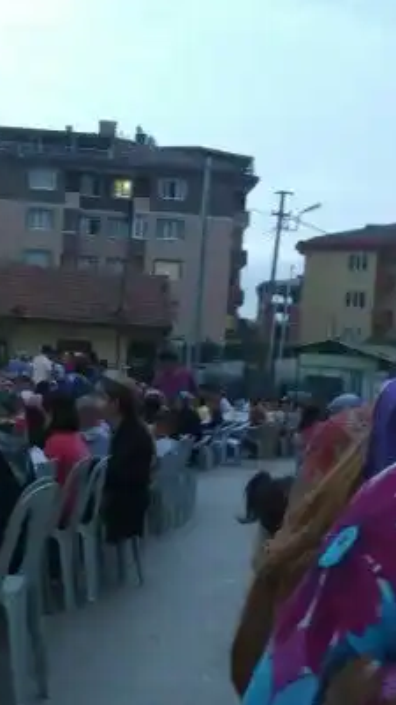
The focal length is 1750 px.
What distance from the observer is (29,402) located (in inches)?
624

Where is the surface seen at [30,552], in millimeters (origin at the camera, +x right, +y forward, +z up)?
(-902, 9384, -1079)

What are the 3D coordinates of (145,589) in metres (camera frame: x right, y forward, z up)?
(-0.43, 14.29, -1.94)

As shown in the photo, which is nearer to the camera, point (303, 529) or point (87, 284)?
point (303, 529)

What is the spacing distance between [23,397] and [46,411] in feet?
5.57

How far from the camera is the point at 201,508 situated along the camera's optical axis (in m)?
25.3

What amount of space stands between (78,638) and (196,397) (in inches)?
976

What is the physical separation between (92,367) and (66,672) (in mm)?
20364

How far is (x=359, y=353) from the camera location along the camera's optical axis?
1601 inches

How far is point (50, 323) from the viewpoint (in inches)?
2887

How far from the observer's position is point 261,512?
14.0 feet

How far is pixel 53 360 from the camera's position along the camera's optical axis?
3075 centimetres

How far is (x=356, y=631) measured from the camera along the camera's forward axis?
147 centimetres

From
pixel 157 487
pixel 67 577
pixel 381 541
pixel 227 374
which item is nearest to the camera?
pixel 381 541

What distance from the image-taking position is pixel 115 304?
74.0 metres

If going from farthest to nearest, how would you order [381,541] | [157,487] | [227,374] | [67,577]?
[227,374] > [157,487] > [67,577] > [381,541]

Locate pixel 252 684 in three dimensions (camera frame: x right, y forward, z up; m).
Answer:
(0.05, 1.62, -0.31)

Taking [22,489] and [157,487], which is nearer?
[22,489]

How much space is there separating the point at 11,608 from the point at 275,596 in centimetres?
669

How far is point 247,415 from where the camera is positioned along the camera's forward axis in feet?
150

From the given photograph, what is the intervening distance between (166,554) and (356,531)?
16.2 m

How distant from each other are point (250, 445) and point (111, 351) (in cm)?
3381
